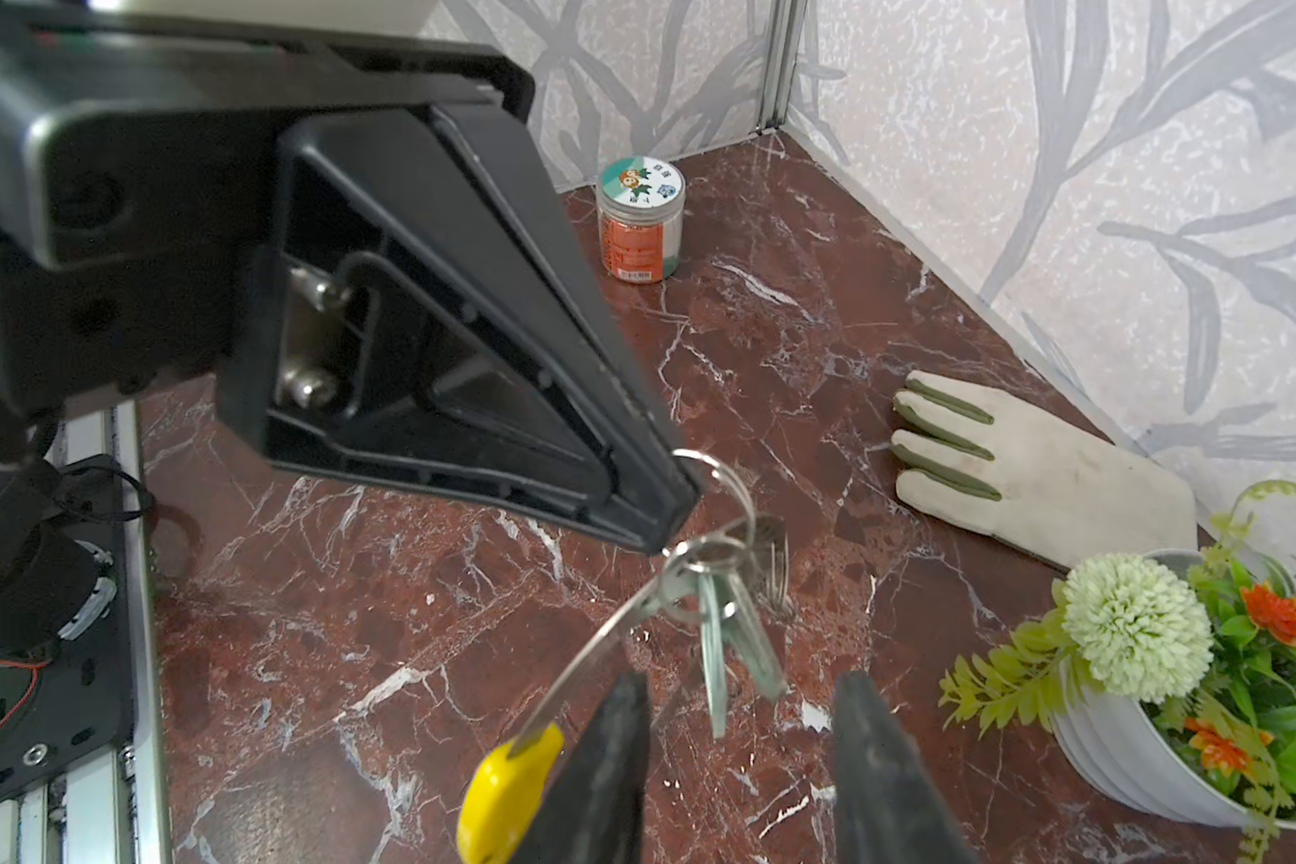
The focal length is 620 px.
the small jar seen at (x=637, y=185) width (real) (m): 0.077
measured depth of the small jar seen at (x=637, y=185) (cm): 58.5
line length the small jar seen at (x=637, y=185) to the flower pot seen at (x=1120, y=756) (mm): 525
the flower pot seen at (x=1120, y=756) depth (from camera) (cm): 34.2
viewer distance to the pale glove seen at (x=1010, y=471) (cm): 52.2
